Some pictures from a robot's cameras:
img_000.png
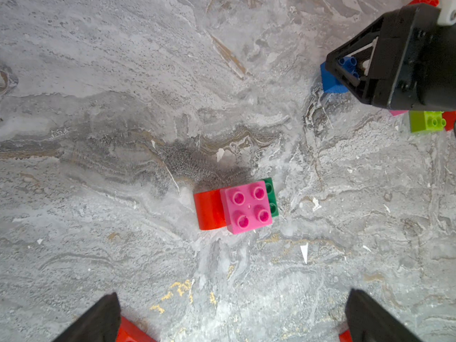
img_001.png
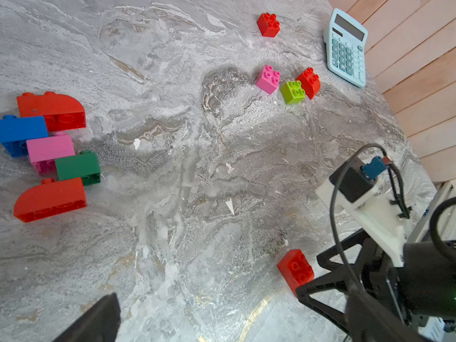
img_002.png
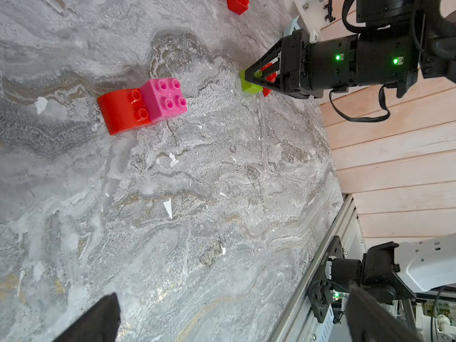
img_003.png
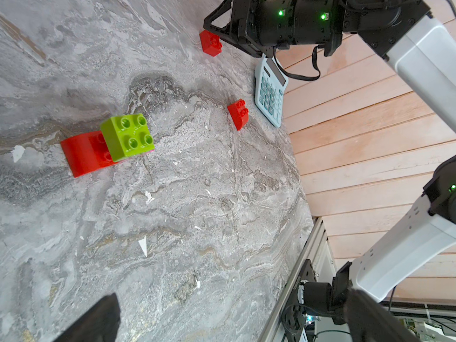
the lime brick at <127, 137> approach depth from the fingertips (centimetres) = 12.0
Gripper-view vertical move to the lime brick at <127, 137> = up
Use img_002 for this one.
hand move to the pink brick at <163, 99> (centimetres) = 6.2 to the left, 4.4 up and 15.1 forward
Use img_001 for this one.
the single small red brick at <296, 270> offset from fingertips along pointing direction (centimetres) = 14.4
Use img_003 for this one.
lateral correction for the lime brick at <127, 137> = left
